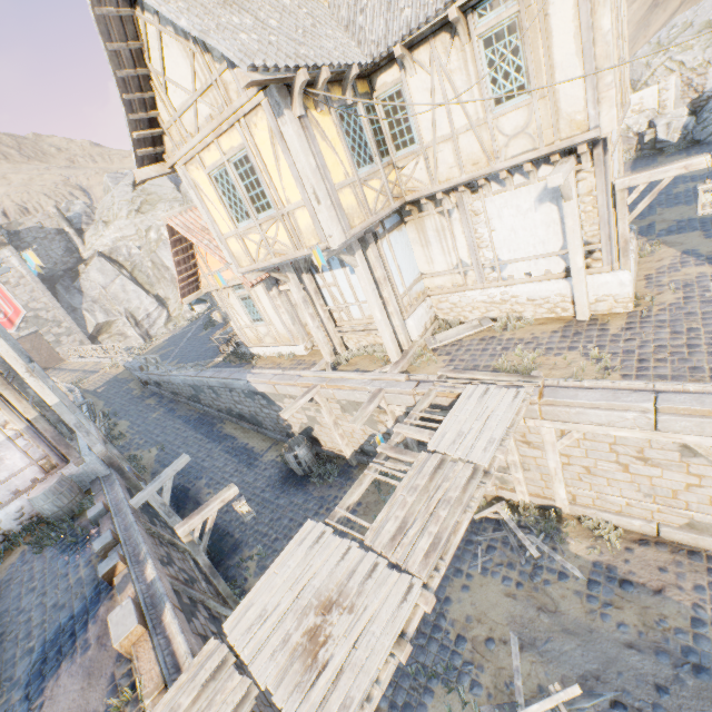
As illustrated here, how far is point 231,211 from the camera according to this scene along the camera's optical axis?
880 centimetres

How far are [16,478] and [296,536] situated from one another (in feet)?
32.2

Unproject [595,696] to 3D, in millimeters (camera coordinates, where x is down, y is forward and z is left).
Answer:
(5496, 5738, -3864)

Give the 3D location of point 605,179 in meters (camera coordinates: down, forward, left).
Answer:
(-3.70, 7.47, -5.24)

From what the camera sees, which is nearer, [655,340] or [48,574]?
[655,340]

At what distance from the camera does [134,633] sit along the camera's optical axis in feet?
19.0

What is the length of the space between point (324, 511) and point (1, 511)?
30.1 ft

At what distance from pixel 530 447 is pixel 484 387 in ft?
5.73

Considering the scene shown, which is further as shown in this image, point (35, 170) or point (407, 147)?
point (35, 170)

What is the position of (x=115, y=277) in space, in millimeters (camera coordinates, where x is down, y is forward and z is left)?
(-9088, 41250, 27908)

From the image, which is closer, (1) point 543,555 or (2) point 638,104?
(1) point 543,555

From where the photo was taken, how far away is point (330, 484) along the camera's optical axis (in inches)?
477

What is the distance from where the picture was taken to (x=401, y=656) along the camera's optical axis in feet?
13.8

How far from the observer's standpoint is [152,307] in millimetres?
41875

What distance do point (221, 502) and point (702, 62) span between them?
29.0 meters

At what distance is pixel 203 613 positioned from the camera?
25.6 ft

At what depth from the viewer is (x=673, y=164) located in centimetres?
683

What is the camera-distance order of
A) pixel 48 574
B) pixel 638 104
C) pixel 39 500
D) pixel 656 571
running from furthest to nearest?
1. pixel 638 104
2. pixel 39 500
3. pixel 48 574
4. pixel 656 571

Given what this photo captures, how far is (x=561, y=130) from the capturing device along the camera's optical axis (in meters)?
6.95

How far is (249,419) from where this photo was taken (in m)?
16.0

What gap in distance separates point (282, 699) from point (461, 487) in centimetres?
361

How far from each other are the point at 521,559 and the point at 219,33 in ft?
37.6

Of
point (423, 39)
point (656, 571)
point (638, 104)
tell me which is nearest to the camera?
point (656, 571)
